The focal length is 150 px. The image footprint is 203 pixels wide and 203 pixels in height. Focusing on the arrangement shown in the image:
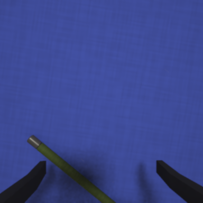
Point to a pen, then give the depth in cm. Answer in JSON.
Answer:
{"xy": [69, 169], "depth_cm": 16.3}

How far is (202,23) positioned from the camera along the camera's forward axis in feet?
0.585

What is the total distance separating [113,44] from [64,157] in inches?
5.66

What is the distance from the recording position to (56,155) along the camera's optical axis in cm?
16.4

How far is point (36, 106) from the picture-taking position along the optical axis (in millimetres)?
167

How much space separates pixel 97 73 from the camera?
6.74 inches

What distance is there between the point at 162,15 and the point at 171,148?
0.508 ft

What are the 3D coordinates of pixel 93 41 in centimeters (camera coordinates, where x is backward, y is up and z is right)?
(-17.0, 6.9, -1.0)

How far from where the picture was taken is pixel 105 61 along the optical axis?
0.172 m

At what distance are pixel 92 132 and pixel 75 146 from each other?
2.6 cm

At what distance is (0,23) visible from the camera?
16.2 centimetres

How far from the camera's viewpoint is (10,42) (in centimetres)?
16.3

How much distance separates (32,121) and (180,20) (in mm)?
207

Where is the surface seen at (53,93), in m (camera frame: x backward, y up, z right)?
(-0.168, 0.009, -0.056)

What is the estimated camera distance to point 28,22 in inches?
6.47
